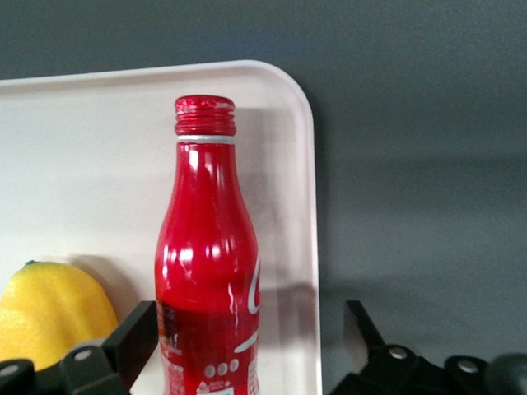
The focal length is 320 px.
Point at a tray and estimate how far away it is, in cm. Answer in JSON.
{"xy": [88, 143], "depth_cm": 18.9}
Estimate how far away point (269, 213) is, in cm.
18.6
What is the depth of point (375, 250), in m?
0.184
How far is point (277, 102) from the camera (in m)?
0.177
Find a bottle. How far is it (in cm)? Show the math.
Pixel: (207, 262)
Edge pixels: (157, 245), (256, 245)
Apparent size = 256 - 157 = 99 px
Actual size ≈ 4.5 cm
Depth = focal length * actual size / apparent size = 320 * 4.5 / 99 = 14.5 cm
